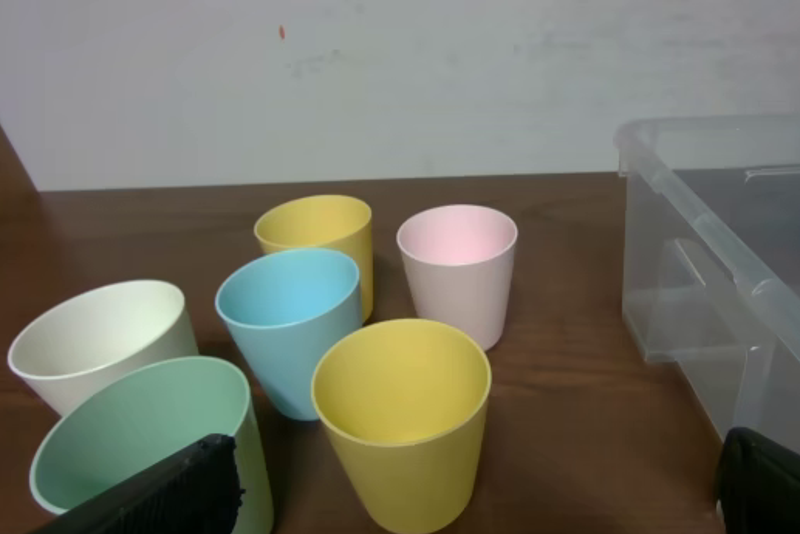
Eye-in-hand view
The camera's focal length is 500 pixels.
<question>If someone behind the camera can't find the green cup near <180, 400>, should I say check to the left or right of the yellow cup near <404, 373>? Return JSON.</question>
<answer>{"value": "left"}</answer>
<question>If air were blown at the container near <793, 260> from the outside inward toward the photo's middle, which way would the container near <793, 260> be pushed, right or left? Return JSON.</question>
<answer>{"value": "left"}</answer>
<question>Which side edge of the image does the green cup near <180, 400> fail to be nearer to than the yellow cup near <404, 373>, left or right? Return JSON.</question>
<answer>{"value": "right"}</answer>
